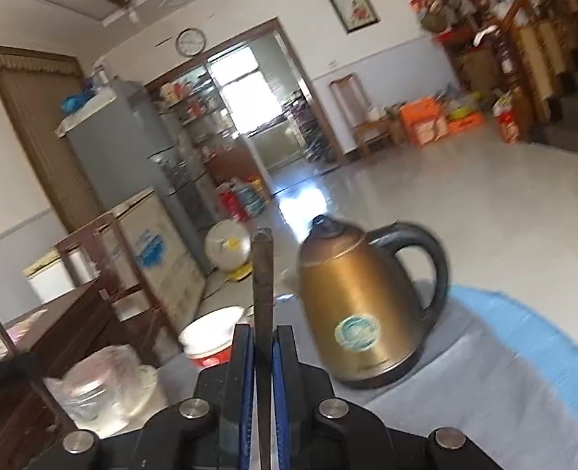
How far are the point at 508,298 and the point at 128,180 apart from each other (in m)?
2.885

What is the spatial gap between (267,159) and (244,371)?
4.988 m

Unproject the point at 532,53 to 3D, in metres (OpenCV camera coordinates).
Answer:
(1.914, -1.383, 2.218)

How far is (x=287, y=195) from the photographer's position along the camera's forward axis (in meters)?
4.461

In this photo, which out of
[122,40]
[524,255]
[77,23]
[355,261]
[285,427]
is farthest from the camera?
[122,40]

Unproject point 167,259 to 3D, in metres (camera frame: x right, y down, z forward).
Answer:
(-0.784, 0.159, 2.339)

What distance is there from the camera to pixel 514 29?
2.153 m

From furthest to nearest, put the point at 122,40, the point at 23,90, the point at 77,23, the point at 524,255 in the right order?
1. the point at 122,40
2. the point at 77,23
3. the point at 23,90
4. the point at 524,255

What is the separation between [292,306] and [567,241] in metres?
1.412

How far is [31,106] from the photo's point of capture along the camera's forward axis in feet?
7.719

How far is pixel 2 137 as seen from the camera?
1930 mm

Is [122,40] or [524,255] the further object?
[122,40]

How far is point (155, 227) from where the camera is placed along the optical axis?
237.9 cm

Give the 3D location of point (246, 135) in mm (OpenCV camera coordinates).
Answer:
(-535, -1283, 4735)

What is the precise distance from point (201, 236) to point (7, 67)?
2.199m

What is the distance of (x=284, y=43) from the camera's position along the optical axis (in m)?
4.145

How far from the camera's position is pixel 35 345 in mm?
646

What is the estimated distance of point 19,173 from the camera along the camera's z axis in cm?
201.2

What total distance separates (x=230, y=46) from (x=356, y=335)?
446.9 centimetres

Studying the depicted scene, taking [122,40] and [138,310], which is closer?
[138,310]

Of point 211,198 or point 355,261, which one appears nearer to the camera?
point 355,261

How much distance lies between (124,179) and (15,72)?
1.348 m

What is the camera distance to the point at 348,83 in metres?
4.215
